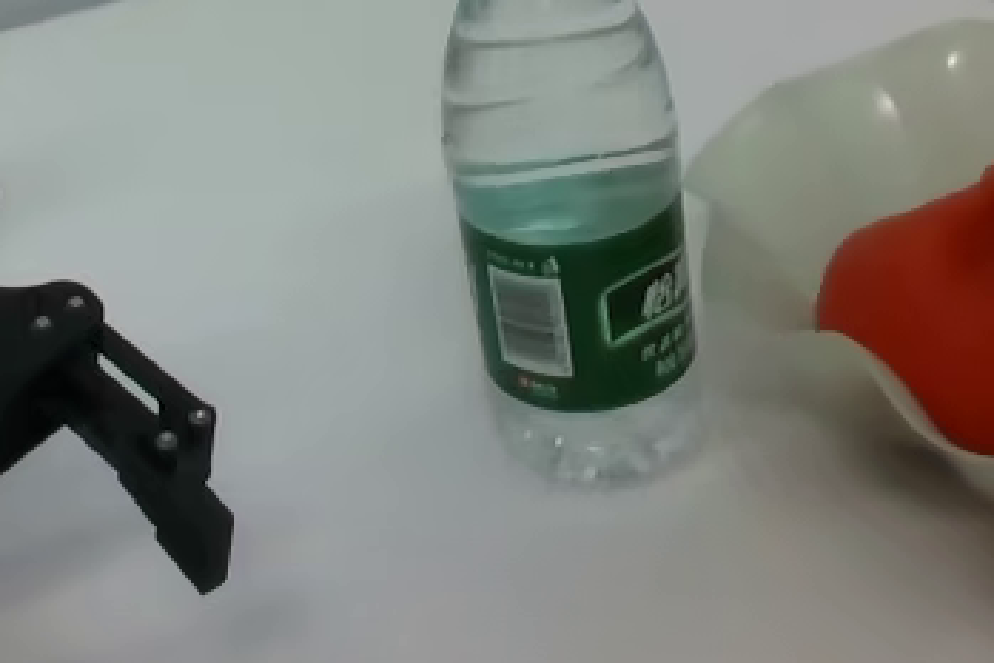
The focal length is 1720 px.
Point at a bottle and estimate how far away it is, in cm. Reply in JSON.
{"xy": [568, 180], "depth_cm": 43.6}
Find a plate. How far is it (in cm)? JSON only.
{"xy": [895, 149], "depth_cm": 55.1}
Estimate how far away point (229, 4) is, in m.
0.825
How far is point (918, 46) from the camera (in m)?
0.567
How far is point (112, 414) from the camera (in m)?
0.385
